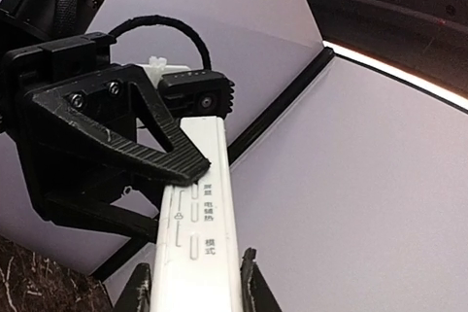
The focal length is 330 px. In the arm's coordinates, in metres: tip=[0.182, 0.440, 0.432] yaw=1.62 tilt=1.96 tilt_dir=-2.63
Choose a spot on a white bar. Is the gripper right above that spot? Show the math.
White bar: at (197, 288)
Going straight down, the gripper lands at: (195, 277)
Error right in the picture ~ -0.003 m
Error up in the picture ~ -0.017 m
Picture right, in the arm's axes = (cos(yaw), sin(yaw)) = (cos(1.62), sin(1.62)) = (-0.049, 0.999)
Picture up, in the arm's axes = (-sin(yaw), cos(yaw)) = (-0.999, -0.049)
Move = error right * picture right + error up * picture up = -0.003 * (-0.049, 0.999) + (-0.017) * (-0.999, -0.049) = (0.017, -0.002) m
New position = tip + move = (0.182, 0.440) + (0.017, -0.002) = (0.199, 0.438) m
Distance to move = sqrt(0.017**2 + (-0.002)**2) = 0.017 m
Lined up (within 0.02 m)? 0.017 < 0.02, so yes
